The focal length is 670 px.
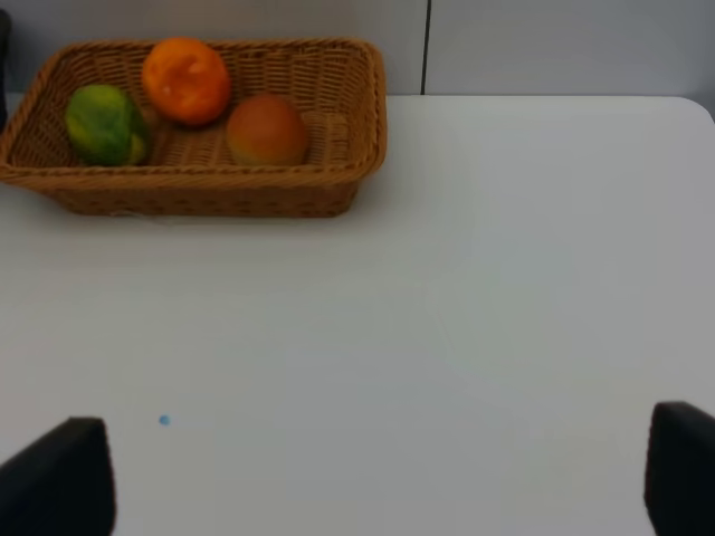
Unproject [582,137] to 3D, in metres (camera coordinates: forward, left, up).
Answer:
(0.628, -0.209, 0.125)

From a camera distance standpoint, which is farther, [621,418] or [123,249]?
[123,249]

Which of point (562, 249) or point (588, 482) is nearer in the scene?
point (588, 482)

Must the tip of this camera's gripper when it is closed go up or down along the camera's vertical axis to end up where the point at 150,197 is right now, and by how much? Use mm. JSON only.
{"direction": "up", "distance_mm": 89}

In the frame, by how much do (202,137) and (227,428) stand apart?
295 mm

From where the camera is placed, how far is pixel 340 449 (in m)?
0.411

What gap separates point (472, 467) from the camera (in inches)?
15.83

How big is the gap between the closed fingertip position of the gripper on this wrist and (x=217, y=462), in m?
0.312

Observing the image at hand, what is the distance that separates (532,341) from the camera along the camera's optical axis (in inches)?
18.36

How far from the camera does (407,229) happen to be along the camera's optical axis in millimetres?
546

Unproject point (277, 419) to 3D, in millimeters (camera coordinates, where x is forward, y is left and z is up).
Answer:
(427, 50, -93)

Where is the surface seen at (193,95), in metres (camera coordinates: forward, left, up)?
(0.584, 0.140, 0.153)

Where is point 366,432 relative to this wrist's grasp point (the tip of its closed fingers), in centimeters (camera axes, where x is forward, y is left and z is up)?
(29.9, -0.2, -6.9)

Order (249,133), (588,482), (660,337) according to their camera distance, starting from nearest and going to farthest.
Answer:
1. (588,482)
2. (660,337)
3. (249,133)

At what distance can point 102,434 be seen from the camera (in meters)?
0.117

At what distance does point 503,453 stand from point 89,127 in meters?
0.391

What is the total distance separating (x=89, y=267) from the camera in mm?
521

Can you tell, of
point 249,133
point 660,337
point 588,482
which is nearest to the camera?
point 588,482

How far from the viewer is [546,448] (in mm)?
410

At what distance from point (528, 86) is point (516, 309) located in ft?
0.934

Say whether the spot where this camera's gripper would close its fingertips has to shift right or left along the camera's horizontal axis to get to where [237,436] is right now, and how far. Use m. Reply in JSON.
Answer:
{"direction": "left", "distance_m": 0.078}

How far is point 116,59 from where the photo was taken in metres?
0.614

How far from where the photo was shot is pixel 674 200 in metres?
0.565

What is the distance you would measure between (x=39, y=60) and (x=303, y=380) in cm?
43.3

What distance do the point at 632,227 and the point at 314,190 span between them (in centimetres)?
25.7

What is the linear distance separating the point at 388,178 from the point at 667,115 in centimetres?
28.3

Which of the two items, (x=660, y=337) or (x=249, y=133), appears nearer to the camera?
(x=660, y=337)
